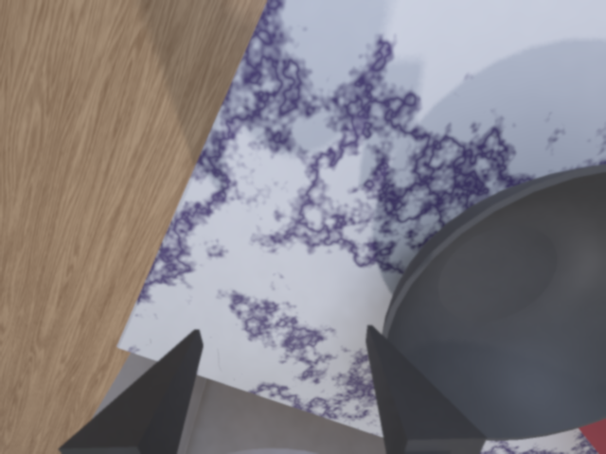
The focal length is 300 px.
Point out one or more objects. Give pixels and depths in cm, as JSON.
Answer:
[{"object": "bowl", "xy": [514, 307], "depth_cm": 21.1}]

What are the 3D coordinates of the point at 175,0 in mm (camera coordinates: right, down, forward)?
(-358, -638, 854)

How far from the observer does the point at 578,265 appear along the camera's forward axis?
0.193 meters

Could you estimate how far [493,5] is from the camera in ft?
0.448

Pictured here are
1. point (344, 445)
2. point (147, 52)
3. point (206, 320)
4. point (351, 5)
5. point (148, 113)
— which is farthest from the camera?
point (148, 113)

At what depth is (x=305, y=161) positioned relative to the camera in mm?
165

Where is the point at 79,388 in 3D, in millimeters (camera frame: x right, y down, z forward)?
(-1141, 822, 1546)

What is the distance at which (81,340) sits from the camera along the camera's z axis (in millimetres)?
1403

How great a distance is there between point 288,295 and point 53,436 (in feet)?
7.723

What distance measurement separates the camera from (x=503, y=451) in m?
0.298

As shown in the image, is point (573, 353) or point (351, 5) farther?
point (573, 353)

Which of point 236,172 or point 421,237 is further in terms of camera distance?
point 421,237

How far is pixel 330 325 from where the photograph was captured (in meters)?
0.219

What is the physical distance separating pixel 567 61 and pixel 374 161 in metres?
0.102

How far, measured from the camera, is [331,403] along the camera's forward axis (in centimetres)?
25.7

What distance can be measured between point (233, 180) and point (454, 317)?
17.6cm

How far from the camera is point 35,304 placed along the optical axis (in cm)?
130.4

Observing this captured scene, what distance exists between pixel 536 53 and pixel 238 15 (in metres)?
0.946
